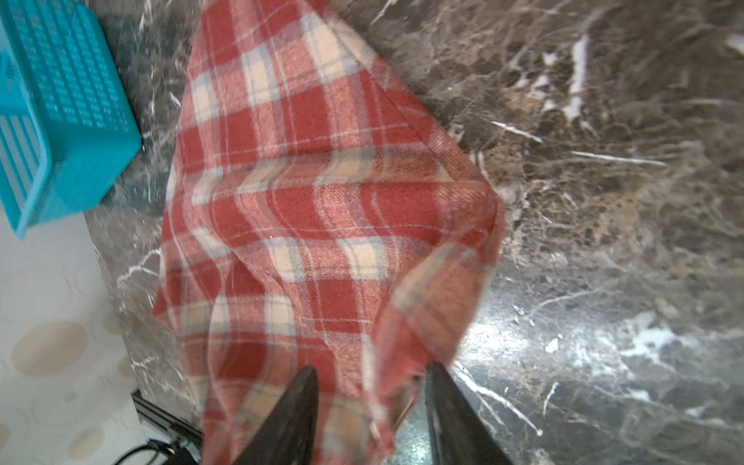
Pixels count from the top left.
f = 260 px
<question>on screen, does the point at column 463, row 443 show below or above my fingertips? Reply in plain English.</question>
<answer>In the frame, the point at column 463, row 443 is below the fingertips.</answer>
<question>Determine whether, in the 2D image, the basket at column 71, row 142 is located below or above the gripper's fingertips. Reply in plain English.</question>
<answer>In the 2D image, the basket at column 71, row 142 is above the gripper's fingertips.</answer>
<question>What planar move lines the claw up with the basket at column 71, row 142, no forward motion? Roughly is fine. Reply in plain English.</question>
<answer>Lining up the fingers on the basket at column 71, row 142 means moving them 35 cm left and 4 cm up.</answer>
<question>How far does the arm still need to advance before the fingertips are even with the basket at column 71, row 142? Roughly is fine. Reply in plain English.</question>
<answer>Projected onto the approach axis, the distance from the fingertips to the basket at column 71, row 142 comes to 26 cm.</answer>
